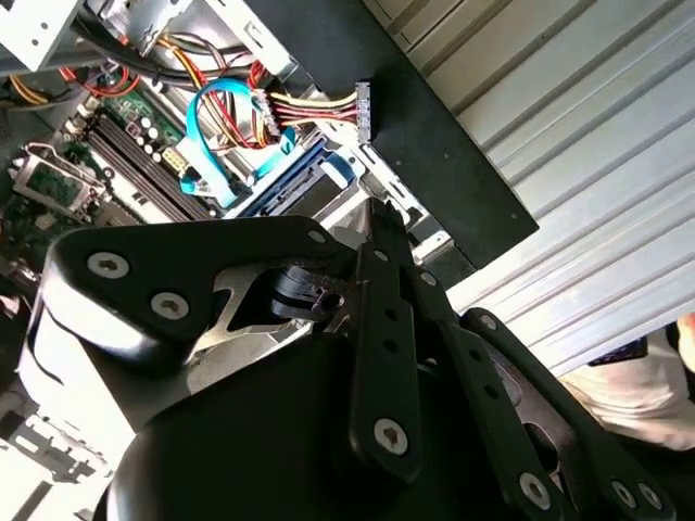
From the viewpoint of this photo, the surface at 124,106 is 0.358 meters away.
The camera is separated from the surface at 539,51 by 0.320 meters.
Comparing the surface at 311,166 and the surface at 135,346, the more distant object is the surface at 311,166.
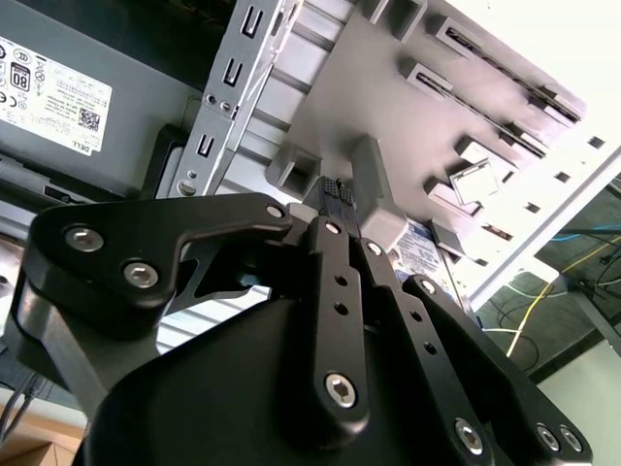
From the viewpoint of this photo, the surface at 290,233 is 0.120 meters away.
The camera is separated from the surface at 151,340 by 0.074 meters.
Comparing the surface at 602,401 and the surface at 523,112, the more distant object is the surface at 602,401.
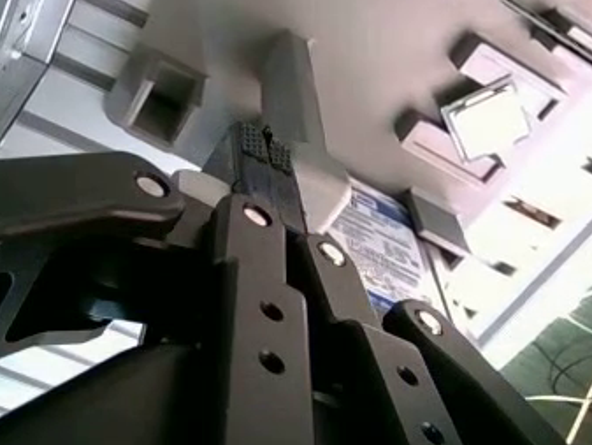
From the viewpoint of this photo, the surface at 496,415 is 0.109 meters away.
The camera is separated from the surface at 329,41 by 0.354 meters.
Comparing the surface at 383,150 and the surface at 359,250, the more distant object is the surface at 383,150.
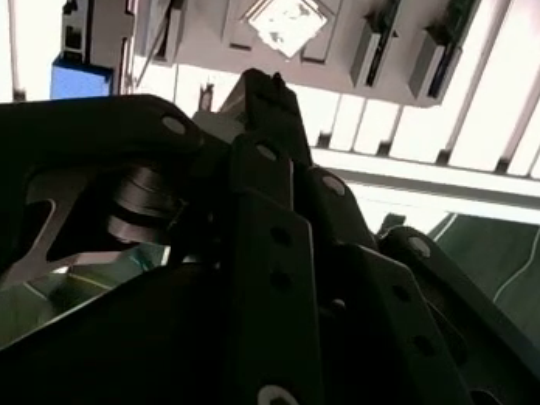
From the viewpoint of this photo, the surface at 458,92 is 0.387 meters away.
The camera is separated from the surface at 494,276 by 1.625 meters.
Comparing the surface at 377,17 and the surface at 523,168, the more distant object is the surface at 523,168.
